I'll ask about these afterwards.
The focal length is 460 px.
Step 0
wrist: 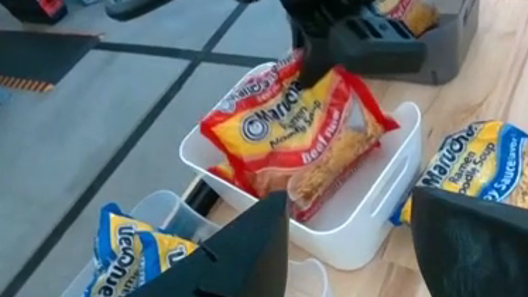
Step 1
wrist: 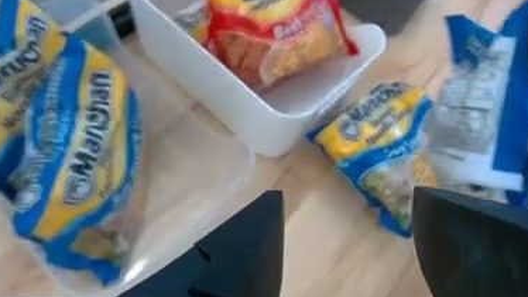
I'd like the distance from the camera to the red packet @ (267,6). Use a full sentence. The red packet @ (267,6) sits 14.4in from the camera.
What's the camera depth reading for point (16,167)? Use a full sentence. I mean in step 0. Measured from the camera, point (16,167) is 81.2in away.
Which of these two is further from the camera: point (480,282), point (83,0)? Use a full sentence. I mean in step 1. Between point (480,282) and point (83,0), the one lying at greater depth is point (83,0).
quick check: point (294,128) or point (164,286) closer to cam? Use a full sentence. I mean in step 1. Of point (294,128) and point (164,286), the lower depth value goes to point (164,286).
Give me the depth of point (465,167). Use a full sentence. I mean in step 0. The camera sees point (465,167) at a depth of 14.6in.
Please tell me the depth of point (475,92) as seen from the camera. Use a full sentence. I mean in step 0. The range from the camera to point (475,92) is 18.0in.
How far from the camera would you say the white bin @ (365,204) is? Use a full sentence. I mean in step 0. In camera coordinates, the white bin @ (365,204) has a depth of 12.8in.
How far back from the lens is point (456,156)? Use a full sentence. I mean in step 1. From the lens, point (456,156) is about 7.7in away.
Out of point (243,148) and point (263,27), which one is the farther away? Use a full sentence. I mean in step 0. Of point (243,148) and point (263,27), the camera is farther from point (263,27).
